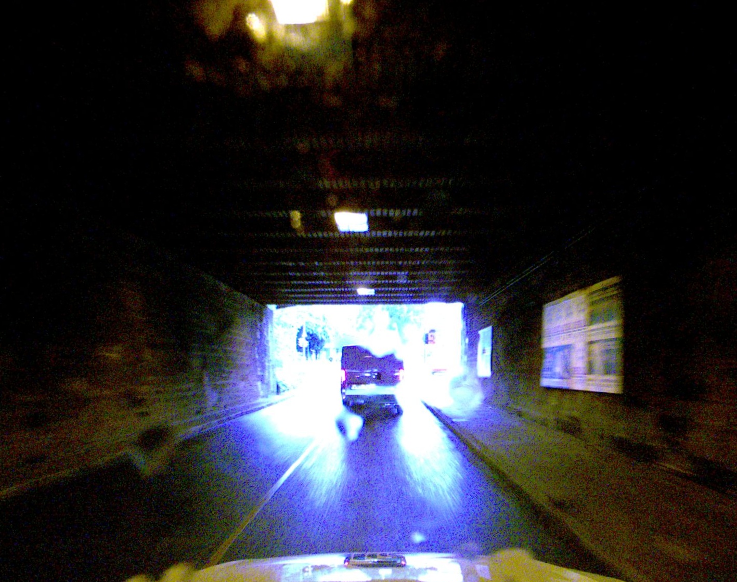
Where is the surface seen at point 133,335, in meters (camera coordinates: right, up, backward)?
(-4.80, -0.92, -10.31)

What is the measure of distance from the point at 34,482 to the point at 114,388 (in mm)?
3374

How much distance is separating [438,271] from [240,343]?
7.60 meters

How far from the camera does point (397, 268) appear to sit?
51.6ft

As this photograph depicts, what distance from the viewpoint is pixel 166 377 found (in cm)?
1168

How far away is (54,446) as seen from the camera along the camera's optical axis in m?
7.48

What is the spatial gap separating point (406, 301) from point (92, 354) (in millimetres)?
15879

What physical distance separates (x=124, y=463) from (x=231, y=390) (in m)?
8.55

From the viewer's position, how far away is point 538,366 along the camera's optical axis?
11.5m

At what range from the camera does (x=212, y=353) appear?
49.1 feet

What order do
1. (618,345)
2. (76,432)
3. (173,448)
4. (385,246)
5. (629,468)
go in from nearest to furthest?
1. (629,468)
2. (618,345)
3. (76,432)
4. (173,448)
5. (385,246)

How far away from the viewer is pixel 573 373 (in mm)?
9302

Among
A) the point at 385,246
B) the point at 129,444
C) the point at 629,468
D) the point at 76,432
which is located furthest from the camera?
the point at 385,246

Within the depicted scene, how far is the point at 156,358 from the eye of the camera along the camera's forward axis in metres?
11.3

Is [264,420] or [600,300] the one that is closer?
[600,300]

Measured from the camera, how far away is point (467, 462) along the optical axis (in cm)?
756

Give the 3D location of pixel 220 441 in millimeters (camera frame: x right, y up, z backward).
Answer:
(-3086, -3099, -10192)

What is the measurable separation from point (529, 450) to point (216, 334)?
1085 centimetres

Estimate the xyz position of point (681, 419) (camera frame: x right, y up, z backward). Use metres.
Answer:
(3.72, -1.51, -5.84)

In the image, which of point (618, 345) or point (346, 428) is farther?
point (346, 428)

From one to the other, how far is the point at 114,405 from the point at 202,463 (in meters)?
2.60

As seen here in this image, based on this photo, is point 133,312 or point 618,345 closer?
point 618,345

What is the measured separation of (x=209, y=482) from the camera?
6415mm
